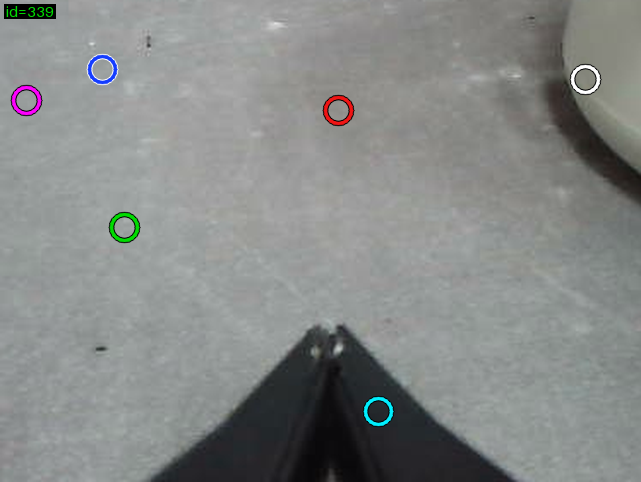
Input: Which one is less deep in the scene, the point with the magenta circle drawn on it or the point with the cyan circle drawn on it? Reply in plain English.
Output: For the point with the magenta circle drawn on it versus the point with the cyan circle drawn on it, closer to the camera is the point with the cyan circle drawn on it.
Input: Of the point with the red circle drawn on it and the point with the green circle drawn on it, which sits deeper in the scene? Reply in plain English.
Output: Given the point with the red circle drawn on it and the point with the green circle drawn on it, the farther one from the lens is the point with the red circle drawn on it.
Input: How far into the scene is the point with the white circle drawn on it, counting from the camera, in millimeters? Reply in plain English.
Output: The range from the camera to the point with the white circle drawn on it is 337 mm.
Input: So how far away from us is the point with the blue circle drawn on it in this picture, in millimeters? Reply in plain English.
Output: From the lens, the point with the blue circle drawn on it is about 441 mm away.
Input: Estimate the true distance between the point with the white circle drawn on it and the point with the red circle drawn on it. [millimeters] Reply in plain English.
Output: The point with the red circle drawn on it lies at a distance from the point with the white circle drawn on it of about 125 mm.
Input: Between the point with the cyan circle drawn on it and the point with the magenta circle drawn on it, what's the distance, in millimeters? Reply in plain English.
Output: The Euclidean distance from the point with the cyan circle drawn on it to the point with the magenta circle drawn on it measures 370 mm.
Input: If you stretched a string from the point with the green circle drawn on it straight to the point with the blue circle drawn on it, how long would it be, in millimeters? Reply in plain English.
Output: The distance separating the point with the green circle drawn on it and the point with the blue circle drawn on it is roughly 151 mm.
